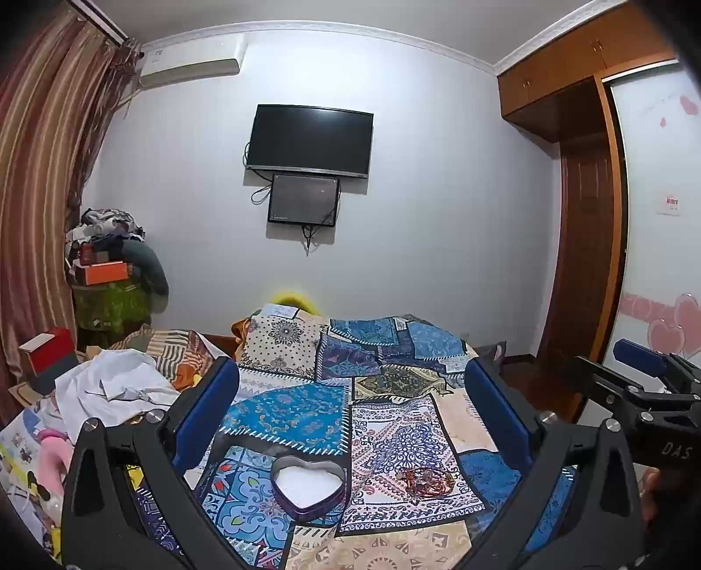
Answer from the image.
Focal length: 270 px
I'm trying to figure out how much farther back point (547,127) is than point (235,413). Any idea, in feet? That's about 3.6 feet.
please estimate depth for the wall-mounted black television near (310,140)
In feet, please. Maybe 4.8 feet.
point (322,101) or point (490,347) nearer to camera Point (322,101).
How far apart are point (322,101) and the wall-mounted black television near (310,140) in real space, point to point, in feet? Best guess: 1.1 feet.
